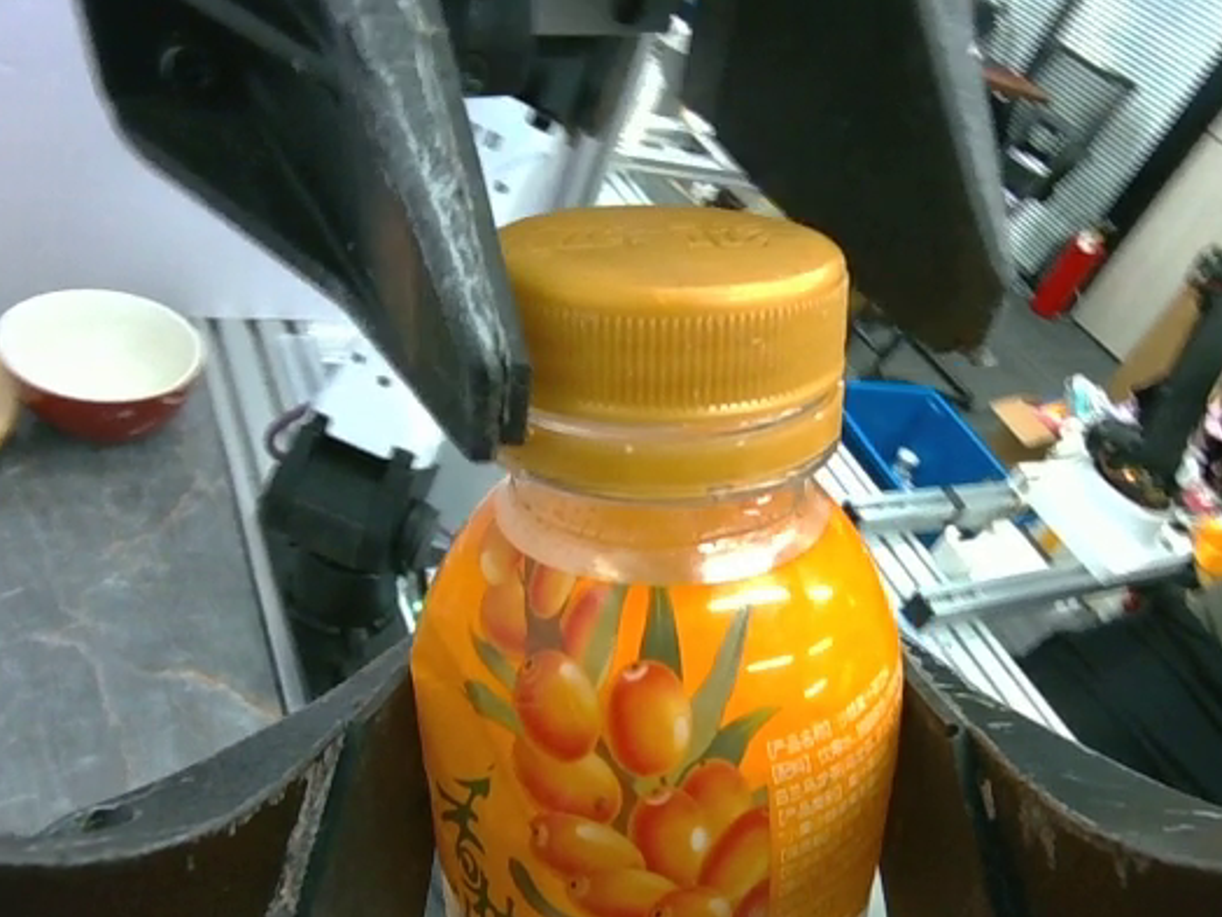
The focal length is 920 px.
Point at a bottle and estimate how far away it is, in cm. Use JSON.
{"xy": [658, 677], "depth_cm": 9.1}
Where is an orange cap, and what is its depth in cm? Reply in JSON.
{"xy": [684, 327], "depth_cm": 8.0}
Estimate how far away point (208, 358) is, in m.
0.705
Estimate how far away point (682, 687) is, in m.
0.091
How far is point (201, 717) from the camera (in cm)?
50.4
